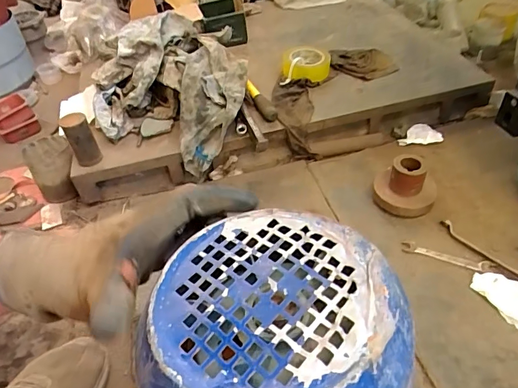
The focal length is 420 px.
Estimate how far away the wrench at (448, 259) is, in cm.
73.4
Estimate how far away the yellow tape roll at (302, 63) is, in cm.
107.0
